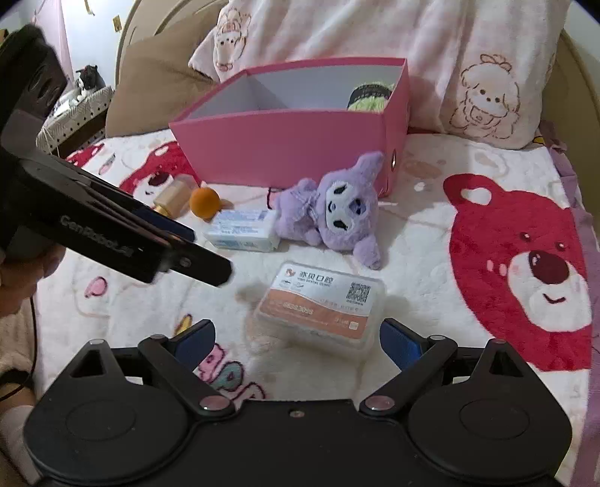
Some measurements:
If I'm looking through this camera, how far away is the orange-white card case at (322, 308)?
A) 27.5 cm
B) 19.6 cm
B
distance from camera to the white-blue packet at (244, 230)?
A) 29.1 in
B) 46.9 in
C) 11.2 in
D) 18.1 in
C
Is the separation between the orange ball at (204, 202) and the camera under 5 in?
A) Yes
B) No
B
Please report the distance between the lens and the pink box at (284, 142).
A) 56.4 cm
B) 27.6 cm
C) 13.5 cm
B
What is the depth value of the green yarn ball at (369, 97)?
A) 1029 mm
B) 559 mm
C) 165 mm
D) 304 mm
D
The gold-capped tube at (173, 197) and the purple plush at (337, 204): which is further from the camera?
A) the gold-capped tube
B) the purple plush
A
